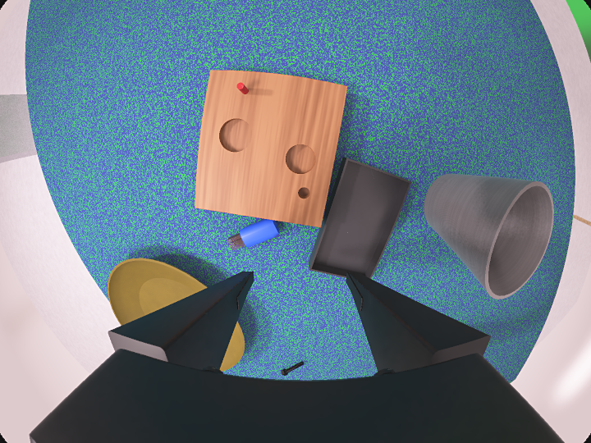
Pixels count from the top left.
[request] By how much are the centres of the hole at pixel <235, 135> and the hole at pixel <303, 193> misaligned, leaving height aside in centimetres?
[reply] 6.9
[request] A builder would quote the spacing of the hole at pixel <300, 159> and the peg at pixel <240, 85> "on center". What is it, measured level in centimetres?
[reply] 6.8
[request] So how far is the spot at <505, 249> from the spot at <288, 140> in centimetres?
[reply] 21.3
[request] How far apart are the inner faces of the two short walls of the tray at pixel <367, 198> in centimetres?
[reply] 10.2
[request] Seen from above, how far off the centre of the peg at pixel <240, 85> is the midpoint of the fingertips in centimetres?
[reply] 13.3
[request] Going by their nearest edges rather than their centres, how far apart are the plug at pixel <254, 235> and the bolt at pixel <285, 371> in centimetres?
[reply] 18.7
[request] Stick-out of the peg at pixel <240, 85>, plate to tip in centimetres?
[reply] 1.7
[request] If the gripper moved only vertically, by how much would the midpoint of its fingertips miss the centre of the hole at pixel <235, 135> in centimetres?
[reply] 10.4
